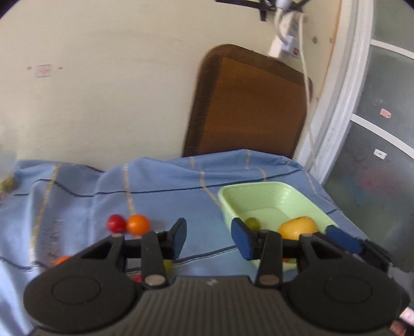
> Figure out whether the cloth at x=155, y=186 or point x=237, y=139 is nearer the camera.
The cloth at x=155, y=186
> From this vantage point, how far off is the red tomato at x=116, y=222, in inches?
~8.9 inches
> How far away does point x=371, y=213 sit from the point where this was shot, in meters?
~0.411 meters
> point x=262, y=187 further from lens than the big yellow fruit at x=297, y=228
Yes
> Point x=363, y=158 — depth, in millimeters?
~428 millimeters
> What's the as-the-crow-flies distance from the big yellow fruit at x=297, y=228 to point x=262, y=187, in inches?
~4.6 inches
